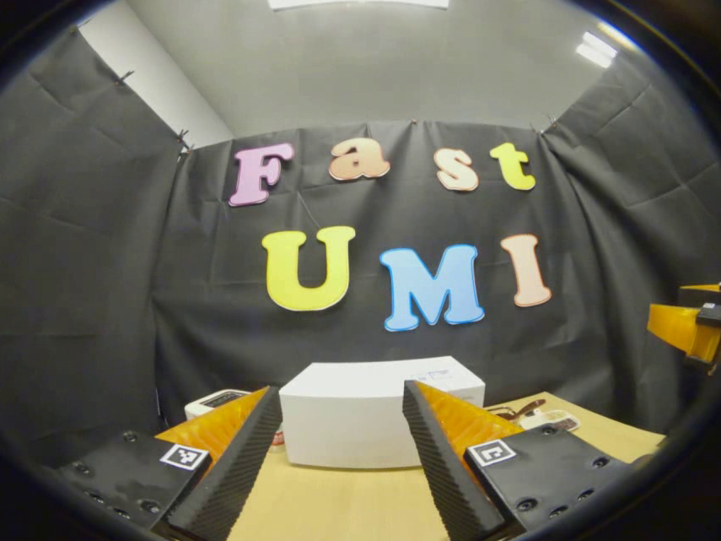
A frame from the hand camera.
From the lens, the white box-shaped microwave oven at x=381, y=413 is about 485 mm away.
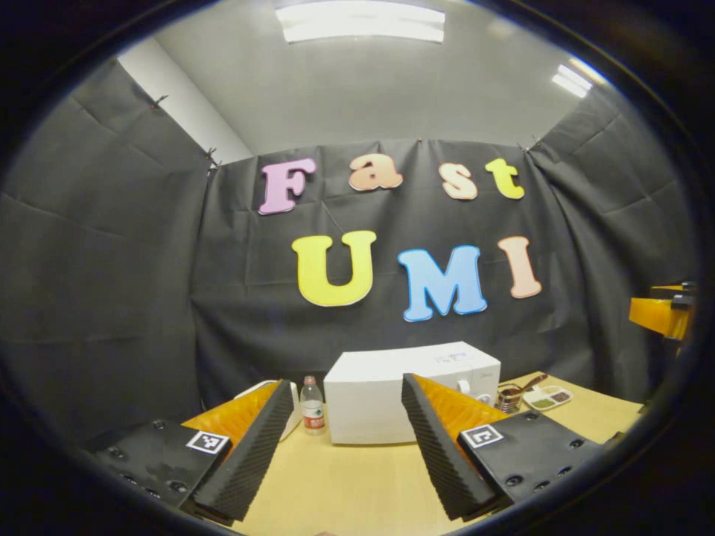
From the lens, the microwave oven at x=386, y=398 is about 486 mm away.
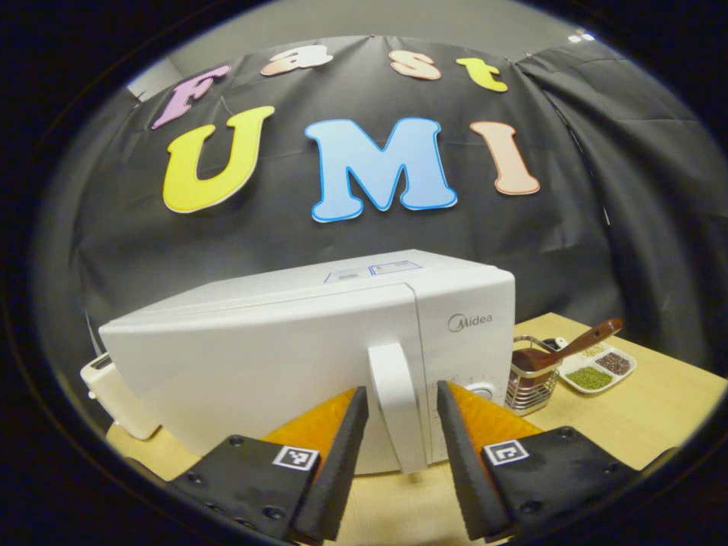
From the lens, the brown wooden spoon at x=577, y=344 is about 192 mm away.
